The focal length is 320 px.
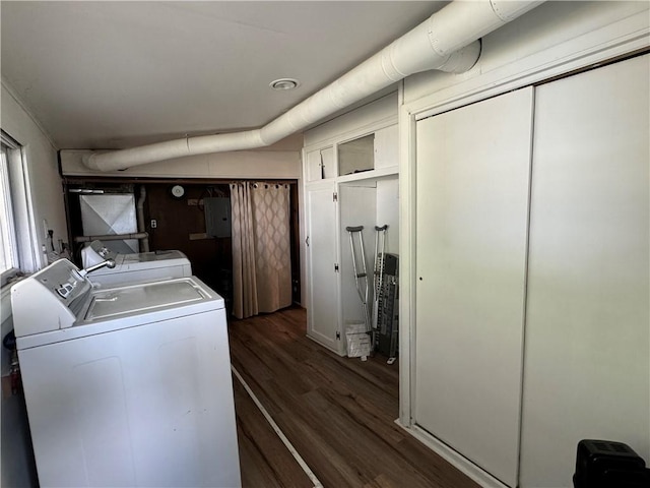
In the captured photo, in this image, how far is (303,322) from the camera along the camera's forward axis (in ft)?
13.6

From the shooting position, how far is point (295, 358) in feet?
10.4

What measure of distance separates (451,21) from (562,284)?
1.12 m

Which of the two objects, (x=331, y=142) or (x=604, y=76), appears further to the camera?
(x=331, y=142)

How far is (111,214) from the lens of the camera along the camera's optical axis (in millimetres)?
3725

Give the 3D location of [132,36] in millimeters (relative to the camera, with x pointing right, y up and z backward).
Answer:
(-783, 845, -1291)

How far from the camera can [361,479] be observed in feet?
5.72

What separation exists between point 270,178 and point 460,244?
316cm

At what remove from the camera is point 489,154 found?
1523 millimetres

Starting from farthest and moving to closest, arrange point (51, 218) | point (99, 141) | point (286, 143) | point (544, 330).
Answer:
point (286, 143) → point (99, 141) → point (51, 218) → point (544, 330)

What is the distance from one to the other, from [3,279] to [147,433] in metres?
1.01

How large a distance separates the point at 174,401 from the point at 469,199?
1665mm

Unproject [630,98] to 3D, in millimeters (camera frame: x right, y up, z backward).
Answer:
(1070, 511, -1112)

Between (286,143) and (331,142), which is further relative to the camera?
(286,143)

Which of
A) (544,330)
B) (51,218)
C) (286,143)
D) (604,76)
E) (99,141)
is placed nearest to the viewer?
(604,76)

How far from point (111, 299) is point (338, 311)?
6.77 feet

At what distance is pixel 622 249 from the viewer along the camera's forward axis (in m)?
1.16

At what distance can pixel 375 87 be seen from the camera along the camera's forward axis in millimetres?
1600

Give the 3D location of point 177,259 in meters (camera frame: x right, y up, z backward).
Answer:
(-1.21, -0.13, -2.60)

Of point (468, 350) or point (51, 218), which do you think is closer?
point (468, 350)

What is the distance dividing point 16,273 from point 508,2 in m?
2.50

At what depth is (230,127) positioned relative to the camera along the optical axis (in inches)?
113

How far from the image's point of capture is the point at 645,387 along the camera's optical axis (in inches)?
44.9
